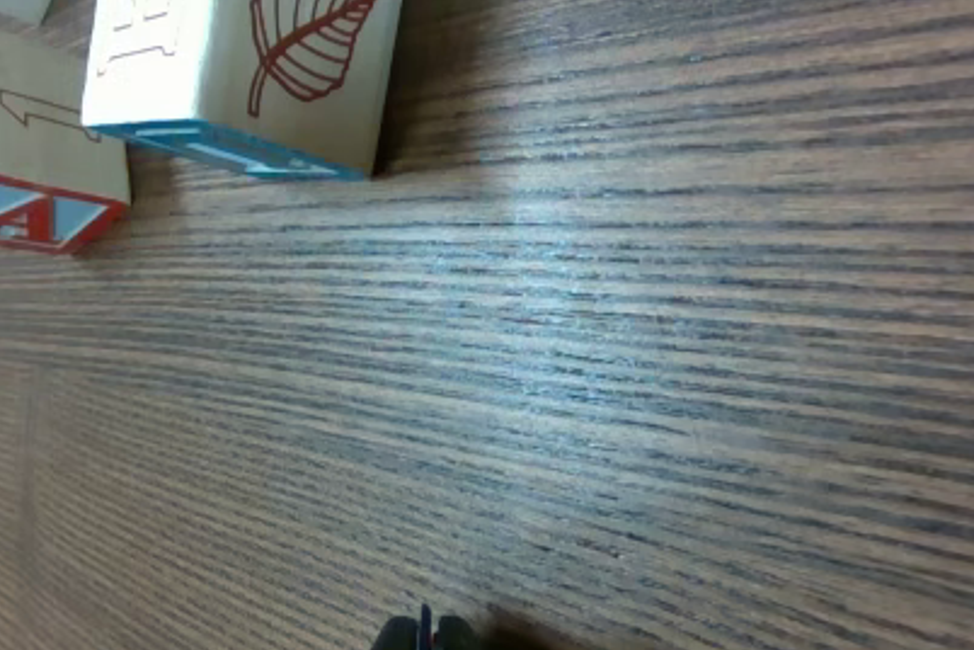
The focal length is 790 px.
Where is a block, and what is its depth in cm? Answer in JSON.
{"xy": [243, 30], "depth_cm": 9.2}
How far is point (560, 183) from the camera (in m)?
0.09
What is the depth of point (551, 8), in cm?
9.3
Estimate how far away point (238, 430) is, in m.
0.13
